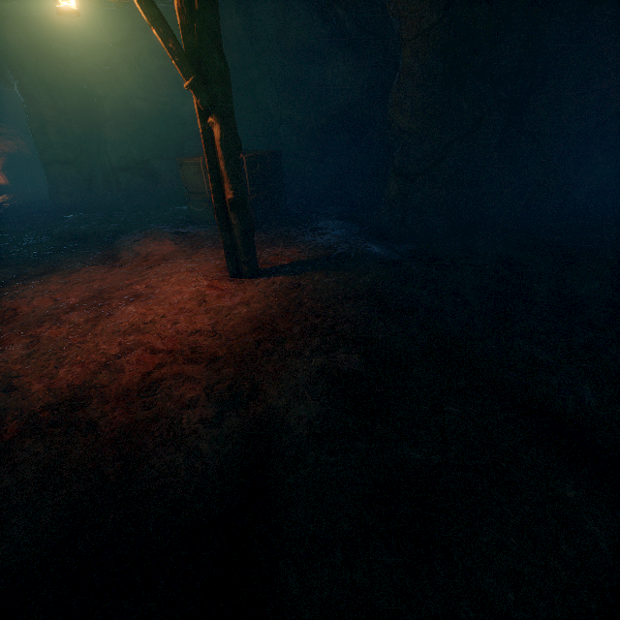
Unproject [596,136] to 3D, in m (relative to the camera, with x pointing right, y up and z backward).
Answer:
(7.83, 4.76, -8.48)

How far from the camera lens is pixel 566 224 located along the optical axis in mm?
6855

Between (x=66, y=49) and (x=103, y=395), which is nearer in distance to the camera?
(x=103, y=395)

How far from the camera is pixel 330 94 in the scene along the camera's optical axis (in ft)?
29.1

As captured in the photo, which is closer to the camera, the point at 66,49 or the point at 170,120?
the point at 66,49

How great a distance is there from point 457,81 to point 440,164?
4.62ft

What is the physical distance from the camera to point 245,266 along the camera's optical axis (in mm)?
5414

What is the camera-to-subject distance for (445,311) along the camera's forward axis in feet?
14.1

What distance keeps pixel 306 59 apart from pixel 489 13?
5.37m

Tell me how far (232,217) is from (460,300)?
146 inches

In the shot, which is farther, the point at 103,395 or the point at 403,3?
the point at 403,3

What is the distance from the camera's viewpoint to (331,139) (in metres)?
9.62

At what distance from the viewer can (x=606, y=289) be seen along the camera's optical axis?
426 cm

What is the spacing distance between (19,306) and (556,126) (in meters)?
11.7

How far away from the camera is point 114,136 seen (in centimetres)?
1038

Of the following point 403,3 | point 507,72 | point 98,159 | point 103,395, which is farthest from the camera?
point 98,159

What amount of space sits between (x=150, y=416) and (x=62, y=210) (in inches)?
468

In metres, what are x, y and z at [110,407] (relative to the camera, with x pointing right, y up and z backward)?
(-2.00, -0.98, -3.12)

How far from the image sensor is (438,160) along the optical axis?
6324mm

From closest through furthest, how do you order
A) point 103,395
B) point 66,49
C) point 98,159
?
point 103,395 → point 66,49 → point 98,159

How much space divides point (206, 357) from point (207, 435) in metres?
1.10

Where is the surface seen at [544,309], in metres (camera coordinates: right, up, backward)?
(3.18, 0.01, -4.20)

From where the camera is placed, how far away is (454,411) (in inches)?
108
